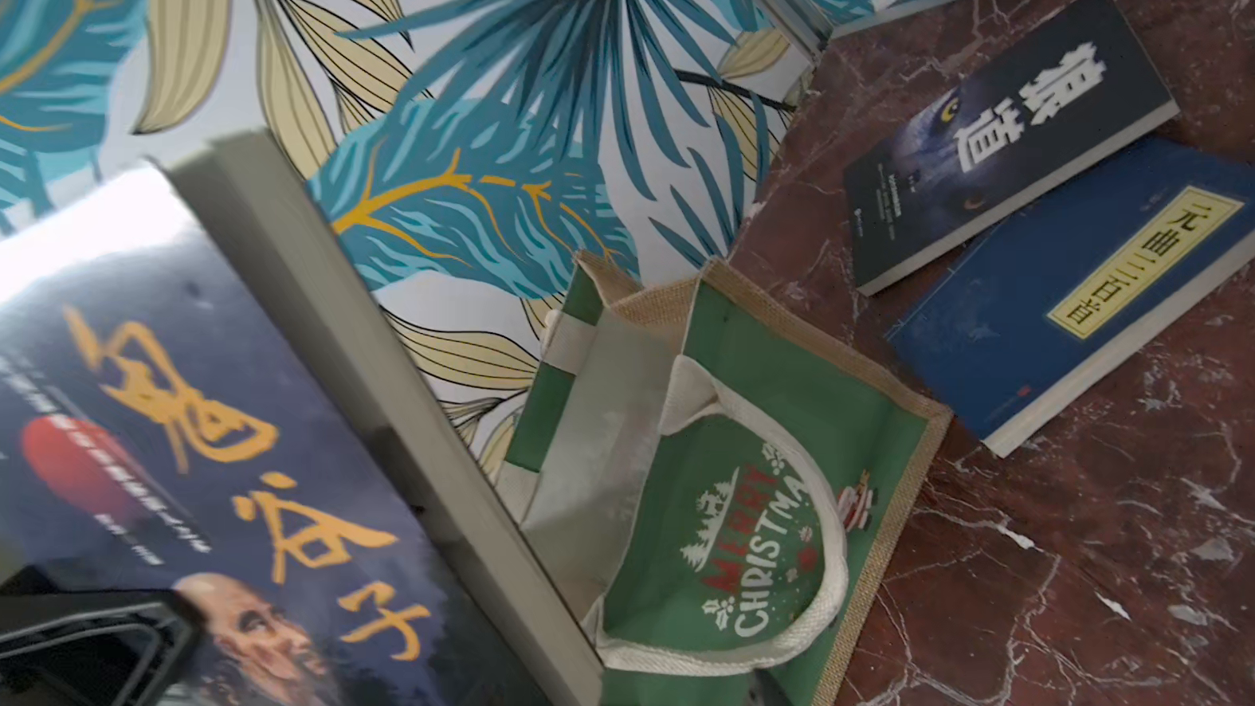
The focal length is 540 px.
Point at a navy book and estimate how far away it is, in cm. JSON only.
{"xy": [1066, 288], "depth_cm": 34.5}
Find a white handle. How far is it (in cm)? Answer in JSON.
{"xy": [700, 398], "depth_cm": 27.5}
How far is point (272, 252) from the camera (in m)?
0.11
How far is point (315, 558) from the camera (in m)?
0.15
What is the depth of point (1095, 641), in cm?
28.7
